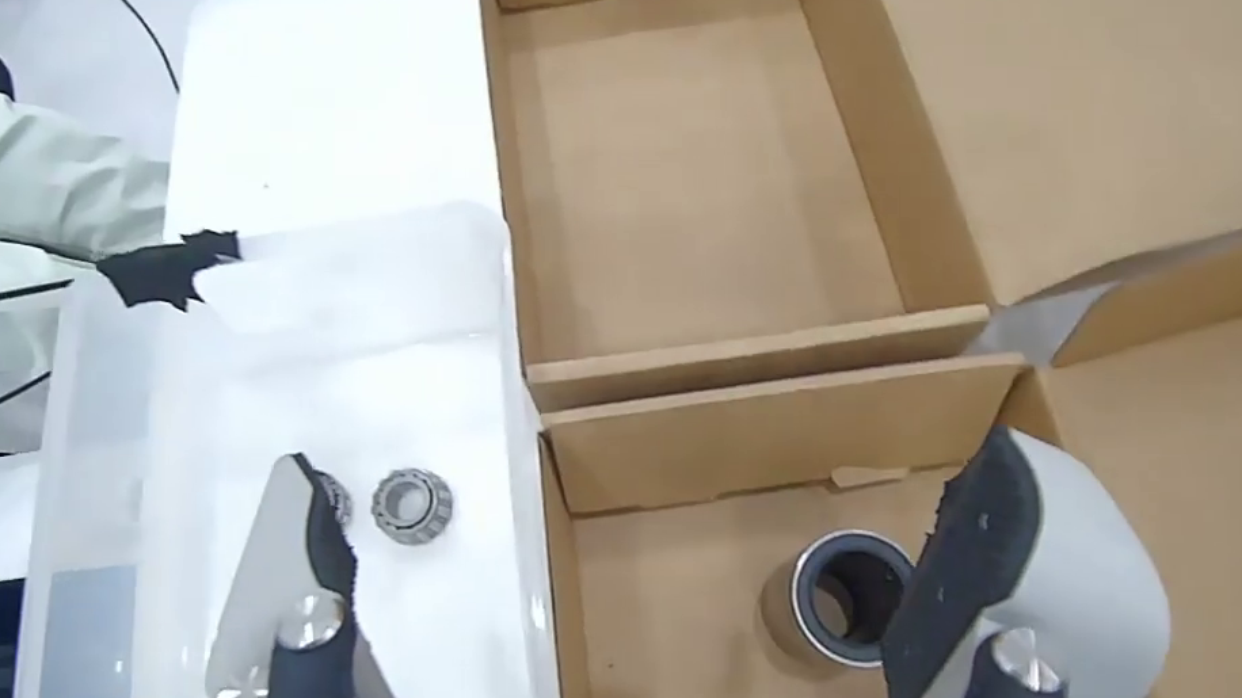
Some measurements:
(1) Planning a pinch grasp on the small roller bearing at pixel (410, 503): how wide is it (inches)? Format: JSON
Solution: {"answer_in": 1.5}
